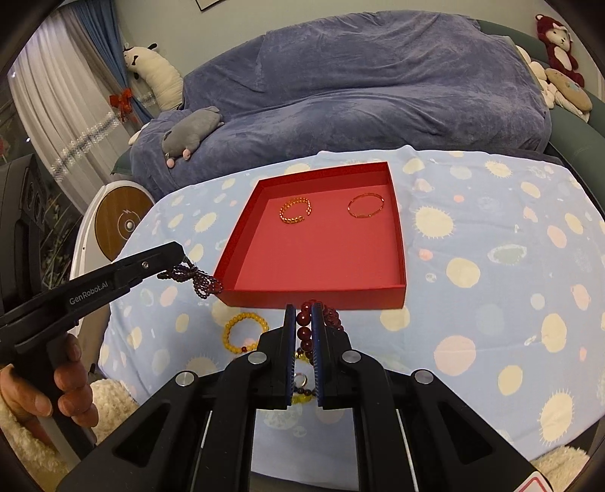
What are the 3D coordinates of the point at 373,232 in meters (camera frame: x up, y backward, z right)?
(0.031, -0.328, 0.101)

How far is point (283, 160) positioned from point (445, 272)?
2.786ft

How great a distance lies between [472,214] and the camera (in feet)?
0.94

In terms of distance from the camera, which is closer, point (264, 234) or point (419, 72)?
point (264, 234)

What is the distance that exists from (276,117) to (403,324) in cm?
109.2

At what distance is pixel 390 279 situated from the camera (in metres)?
0.27

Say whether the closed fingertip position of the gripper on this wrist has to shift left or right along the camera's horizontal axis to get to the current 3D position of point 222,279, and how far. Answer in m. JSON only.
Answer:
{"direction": "left", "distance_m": 0.115}

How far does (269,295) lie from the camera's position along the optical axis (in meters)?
0.26

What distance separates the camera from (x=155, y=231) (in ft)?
1.83

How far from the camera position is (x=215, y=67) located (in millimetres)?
1132

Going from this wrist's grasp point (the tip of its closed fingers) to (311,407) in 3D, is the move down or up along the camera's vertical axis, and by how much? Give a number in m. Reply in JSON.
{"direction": "down", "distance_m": 0.122}

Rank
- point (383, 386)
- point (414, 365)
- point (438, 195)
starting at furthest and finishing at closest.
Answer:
1. point (438, 195)
2. point (414, 365)
3. point (383, 386)

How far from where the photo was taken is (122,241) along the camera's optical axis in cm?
98.1

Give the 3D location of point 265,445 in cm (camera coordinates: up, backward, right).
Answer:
(-20.5, -18.8, -4.2)

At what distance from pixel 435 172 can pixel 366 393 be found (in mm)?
427

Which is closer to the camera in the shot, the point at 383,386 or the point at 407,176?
the point at 383,386

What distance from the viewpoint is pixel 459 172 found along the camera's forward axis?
351 millimetres

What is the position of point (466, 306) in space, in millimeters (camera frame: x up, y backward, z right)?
(-59, -217, 187)

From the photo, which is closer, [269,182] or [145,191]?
[269,182]

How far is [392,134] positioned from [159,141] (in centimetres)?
123.0

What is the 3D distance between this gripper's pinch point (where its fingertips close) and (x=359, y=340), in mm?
139

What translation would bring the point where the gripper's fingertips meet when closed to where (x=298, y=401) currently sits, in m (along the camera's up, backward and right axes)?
(-0.119, -0.085, -0.006)

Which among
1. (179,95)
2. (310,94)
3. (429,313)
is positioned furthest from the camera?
(179,95)

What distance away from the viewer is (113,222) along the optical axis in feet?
3.01

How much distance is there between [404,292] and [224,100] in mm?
1609

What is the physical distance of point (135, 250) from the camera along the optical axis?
1.777ft

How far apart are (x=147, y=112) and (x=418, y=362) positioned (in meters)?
2.09
